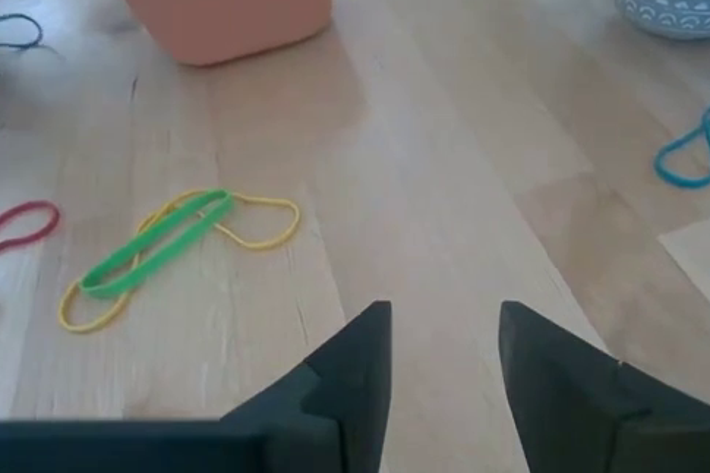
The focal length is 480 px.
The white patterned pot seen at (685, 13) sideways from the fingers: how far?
14.6 cm to the right

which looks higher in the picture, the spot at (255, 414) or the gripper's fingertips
the gripper's fingertips

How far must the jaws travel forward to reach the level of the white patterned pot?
~20.2 cm

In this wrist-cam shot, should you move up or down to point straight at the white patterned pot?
up

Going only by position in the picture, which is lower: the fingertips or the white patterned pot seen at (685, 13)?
the fingertips

